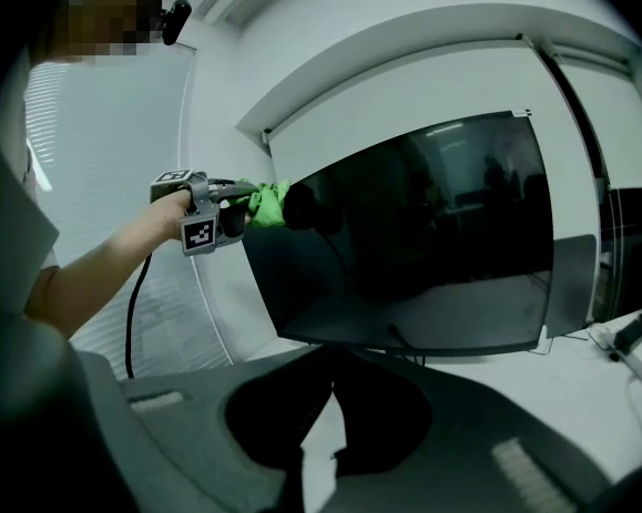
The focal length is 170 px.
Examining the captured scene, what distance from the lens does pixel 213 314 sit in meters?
0.53

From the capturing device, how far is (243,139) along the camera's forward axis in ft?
2.37

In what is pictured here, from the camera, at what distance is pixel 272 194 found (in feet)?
1.06

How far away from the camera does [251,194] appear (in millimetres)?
315

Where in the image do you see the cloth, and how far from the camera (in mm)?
(269, 201), 317 mm

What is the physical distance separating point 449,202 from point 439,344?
0.763 feet

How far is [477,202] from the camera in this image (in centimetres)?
15.5

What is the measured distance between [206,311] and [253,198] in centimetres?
47.2

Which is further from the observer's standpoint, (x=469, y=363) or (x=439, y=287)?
(x=469, y=363)

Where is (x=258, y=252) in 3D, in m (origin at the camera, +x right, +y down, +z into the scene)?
(-0.156, -0.012, 0.410)

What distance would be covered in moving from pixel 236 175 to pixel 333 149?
1.437ft

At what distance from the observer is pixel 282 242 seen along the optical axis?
35.3cm

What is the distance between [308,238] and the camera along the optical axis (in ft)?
1.02

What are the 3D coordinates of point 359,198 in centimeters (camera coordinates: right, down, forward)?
(5.7, -8.7, 23.9)

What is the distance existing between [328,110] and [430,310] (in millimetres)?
784

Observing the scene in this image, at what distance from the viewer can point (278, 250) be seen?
0.37 metres

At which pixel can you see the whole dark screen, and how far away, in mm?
[444,234], 189 mm

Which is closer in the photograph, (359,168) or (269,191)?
(359,168)
